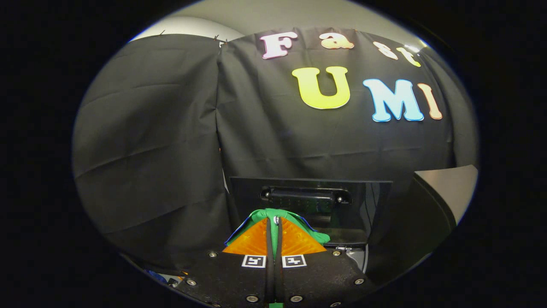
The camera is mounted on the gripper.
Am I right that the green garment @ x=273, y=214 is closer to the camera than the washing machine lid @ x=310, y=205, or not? yes
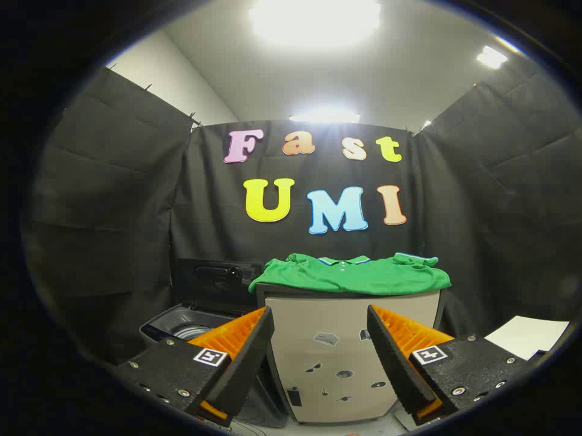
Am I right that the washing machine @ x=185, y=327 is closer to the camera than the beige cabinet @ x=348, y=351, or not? no
